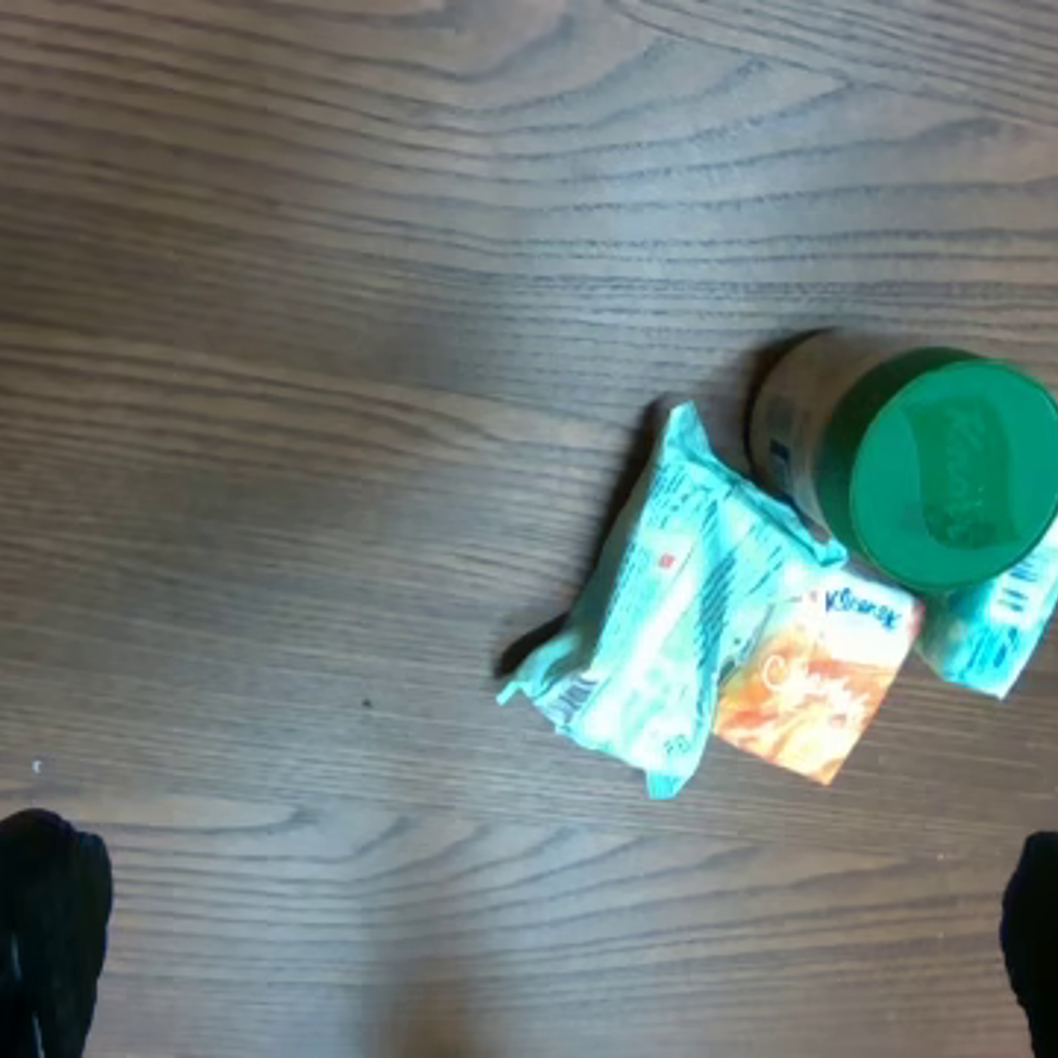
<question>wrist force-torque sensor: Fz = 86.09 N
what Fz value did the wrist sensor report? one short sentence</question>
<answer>The wrist sensor reported an Fz of 86.09 N.</answer>
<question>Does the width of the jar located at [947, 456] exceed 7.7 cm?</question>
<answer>no</answer>
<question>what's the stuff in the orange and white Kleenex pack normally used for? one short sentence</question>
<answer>It's normally used for wiping your nose, face or hands.</answer>
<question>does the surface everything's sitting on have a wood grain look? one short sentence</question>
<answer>Yes, the surface has a visible wood grain pattern.</answer>
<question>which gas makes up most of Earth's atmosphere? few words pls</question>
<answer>Nitrogen, about 78%</answer>
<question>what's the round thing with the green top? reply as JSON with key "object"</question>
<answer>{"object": "jar"}</answer>
